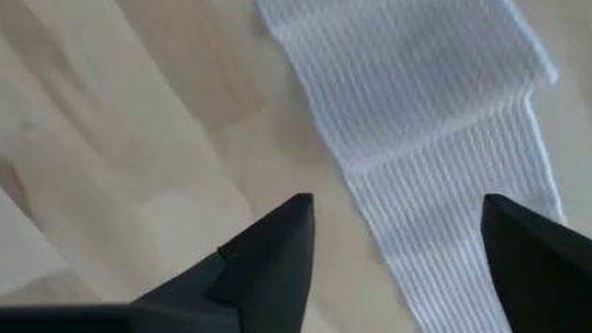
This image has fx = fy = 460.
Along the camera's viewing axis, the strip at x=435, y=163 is 17.1 centimeters out.
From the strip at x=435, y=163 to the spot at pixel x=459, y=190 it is 1.6 centimeters.
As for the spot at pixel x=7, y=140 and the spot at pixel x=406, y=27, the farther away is the spot at pixel x=7, y=140.
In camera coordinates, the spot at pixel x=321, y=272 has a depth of 19.9 centimeters.
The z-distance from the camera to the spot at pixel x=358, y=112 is 16.6 centimeters.
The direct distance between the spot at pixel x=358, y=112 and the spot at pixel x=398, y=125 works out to 1.6 centimeters.
